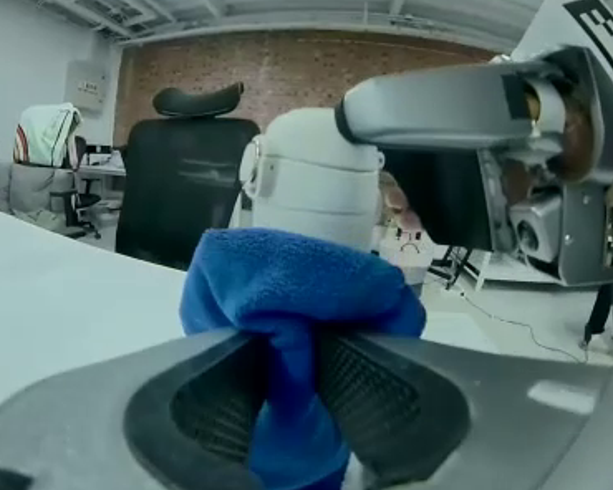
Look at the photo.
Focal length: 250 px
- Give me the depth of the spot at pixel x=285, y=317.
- 8.6 centimetres
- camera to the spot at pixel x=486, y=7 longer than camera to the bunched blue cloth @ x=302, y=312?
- Yes
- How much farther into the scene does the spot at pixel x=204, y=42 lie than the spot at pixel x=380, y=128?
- 221.4 centimetres
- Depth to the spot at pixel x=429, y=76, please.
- 7.7 centimetres
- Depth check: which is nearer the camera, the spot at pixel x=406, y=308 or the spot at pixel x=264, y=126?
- The spot at pixel x=406, y=308
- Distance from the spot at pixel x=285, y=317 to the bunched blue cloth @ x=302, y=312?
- 0.6 centimetres
